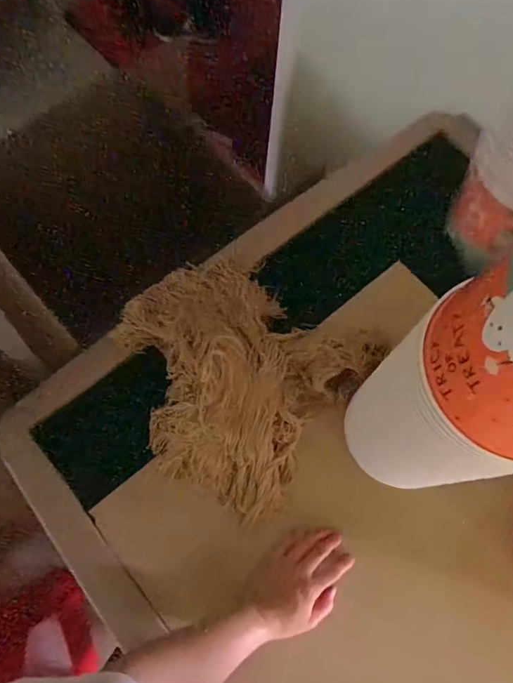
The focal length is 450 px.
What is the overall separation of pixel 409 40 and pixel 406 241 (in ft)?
2.137

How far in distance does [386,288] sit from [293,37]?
71.1 centimetres

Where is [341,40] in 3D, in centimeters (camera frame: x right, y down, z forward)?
(19.1, -68.0, 109.1)

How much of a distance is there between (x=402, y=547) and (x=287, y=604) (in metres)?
0.206

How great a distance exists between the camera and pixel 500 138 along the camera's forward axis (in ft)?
1.975

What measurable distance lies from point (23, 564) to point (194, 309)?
1.230 feet

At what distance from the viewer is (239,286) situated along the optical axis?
0.682 metres

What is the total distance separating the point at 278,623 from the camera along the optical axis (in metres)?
0.493

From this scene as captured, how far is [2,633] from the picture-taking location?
396mm

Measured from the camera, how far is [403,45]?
1108mm

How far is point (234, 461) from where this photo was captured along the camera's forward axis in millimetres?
574

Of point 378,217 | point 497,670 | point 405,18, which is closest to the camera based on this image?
point 497,670

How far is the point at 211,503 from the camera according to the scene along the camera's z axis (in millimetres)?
569

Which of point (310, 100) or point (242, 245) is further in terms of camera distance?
point (310, 100)

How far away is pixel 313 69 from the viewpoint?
110.7cm

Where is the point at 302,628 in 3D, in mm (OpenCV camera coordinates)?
(54, 340, 505)

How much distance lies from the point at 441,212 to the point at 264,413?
0.425 metres

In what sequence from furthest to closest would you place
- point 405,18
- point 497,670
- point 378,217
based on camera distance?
point 405,18, point 378,217, point 497,670

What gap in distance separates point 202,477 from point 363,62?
41.21 inches

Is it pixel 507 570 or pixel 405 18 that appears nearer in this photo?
pixel 507 570

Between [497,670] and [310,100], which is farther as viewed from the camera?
[310,100]

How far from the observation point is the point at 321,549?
549 millimetres

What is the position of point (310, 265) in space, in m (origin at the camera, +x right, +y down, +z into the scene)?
(0.082, -0.114, 0.708)
